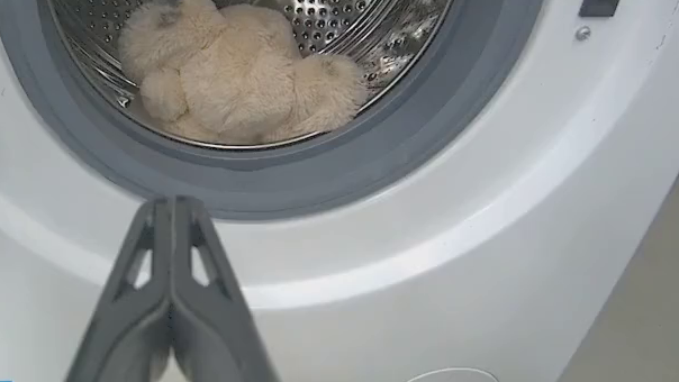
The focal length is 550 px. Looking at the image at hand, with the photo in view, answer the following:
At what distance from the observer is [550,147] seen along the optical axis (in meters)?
0.446

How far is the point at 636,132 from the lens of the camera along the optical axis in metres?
0.434

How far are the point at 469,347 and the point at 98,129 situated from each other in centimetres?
38.5

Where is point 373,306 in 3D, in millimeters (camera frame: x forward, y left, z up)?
(486, -25, -97)

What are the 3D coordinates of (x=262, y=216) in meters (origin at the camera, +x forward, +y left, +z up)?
(0.433, 0.061, -0.021)

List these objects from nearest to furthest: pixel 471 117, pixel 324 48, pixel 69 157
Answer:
pixel 69 157 → pixel 471 117 → pixel 324 48

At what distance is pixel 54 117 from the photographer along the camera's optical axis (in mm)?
339

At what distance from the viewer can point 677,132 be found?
44.2 centimetres

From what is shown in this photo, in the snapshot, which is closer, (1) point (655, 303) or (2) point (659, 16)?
(2) point (659, 16)

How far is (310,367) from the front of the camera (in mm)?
523

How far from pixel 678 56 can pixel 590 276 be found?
194 millimetres

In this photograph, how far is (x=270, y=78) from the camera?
465 mm

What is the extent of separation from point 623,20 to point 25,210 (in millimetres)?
430

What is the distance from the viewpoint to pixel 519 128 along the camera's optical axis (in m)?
0.436

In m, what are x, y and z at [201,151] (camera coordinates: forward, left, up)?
(0.471, 0.121, 0.035)

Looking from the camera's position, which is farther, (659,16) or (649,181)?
(649,181)

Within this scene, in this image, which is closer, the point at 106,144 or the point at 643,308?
the point at 106,144

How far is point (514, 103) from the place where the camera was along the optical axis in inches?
16.66

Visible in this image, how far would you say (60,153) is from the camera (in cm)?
36.0

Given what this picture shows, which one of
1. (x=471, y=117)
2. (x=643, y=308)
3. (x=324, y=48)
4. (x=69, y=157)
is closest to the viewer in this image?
(x=69, y=157)

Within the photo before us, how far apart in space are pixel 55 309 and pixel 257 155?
0.712 feet

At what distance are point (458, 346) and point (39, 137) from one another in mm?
407

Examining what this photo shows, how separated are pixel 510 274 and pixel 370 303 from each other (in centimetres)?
11.4
